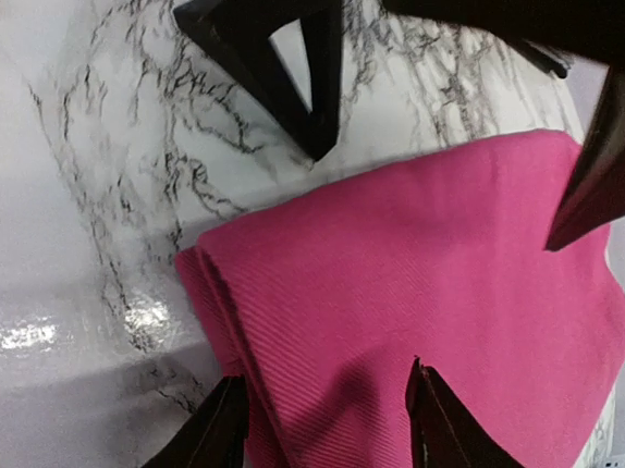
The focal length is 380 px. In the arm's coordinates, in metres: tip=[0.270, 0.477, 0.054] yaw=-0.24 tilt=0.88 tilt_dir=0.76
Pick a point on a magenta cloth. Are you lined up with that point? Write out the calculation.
Magenta cloth: pixel (406, 260)
Spot straight below the gripper: (307, 388)
Error right in the image ≈ 0.039 m
Error up in the image ≈ 0.039 m
Image right, in the arm's axes = (cos(yaw), sin(yaw)) = (cos(-0.24), sin(-0.24)) = (0.971, -0.238)
Image up, in the arm's axes = (-sin(yaw), cos(yaw)) = (0.238, 0.971)
Move = error right × image right + error up × image up = 0.039 × (0.971, -0.238) + 0.039 × (0.238, 0.971) = (0.047, 0.029) m
Goal = tip + move = (0.270, 0.477) + (0.047, 0.029) = (0.317, 0.506) m
Distance to move = √(0.047² + 0.029²) = 0.055 m
Lined up (within 0.02 m)? 0.055 ≥ 0.02, so no
